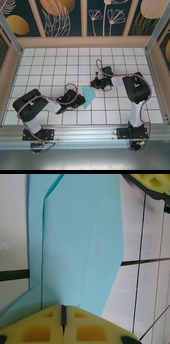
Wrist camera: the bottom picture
The gripper's remaining advance to be level with the paper at (80, 227) is 0.036 metres.
Horizontally, the paper at (80, 227) is offset from the gripper to the right.
Measured in the wrist cam image, the paper at (80, 227)'s vertical distance from the end effector's aim line is 0.033 metres up.
